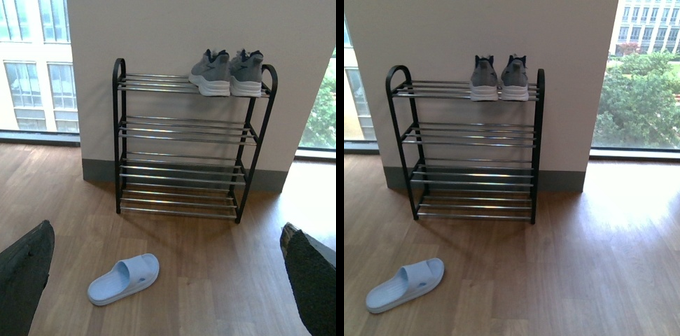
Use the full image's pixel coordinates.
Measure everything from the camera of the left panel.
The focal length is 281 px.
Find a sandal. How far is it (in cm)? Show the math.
Position in the image: (124, 278)
Edges: (87, 293), (158, 263)
Span in the image = √((158 − 87)² + (293 − 263)²) = 77 px
True span ≈ 22.2 cm
Distance from the camera = focal length × true span ÷ span in the image = 281 × 22.2 ÷ 77 = 81.0 cm
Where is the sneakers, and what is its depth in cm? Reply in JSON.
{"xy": [228, 72], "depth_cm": 72.9}
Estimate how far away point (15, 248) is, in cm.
8.1
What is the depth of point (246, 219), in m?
1.02
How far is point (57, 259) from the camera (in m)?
0.88
